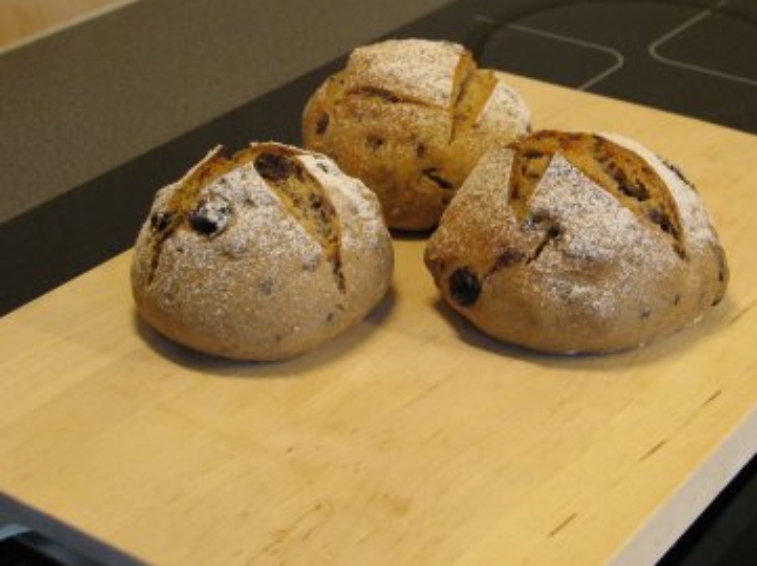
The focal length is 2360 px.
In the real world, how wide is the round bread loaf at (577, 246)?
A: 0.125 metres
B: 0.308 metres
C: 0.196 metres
A: 0.125 metres
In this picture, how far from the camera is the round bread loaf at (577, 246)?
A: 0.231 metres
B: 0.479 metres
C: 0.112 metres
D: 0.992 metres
D: 0.992 metres
